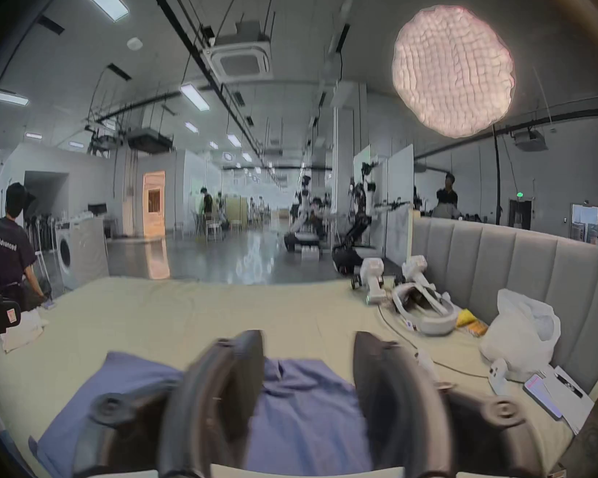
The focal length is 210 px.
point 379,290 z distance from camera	2.6 feet
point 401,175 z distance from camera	8.8 feet
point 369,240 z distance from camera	13.8 feet
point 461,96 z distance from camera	2.4 feet
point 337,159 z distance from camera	18.8 feet
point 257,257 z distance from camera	12.2 feet
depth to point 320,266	10.3 feet
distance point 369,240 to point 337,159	9.3 feet
